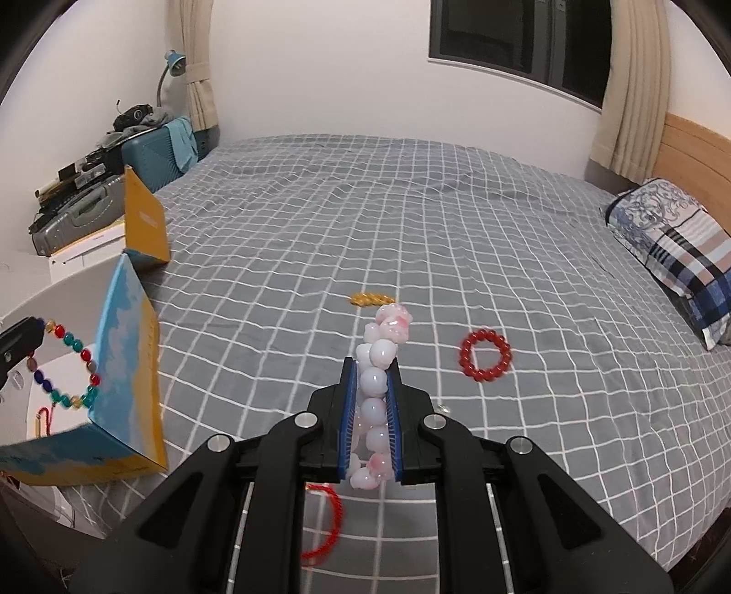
* **pixel x=372, y=143 depth value:** 97.7 cm
* **dist pixel x=320, y=230 to pixel x=178, y=487:** 54.4 cm
* **viewer distance to pixel x=513, y=326:** 35.8 cm
* **pixel x=375, y=331 distance from viewpoint:** 13.2 cm
* **closer one (pixel x=320, y=230, pixel x=436, y=288):** Pixel x=436, y=288
* **Distance (pixel x=513, y=326, pixel x=172, y=334):** 46.9 cm
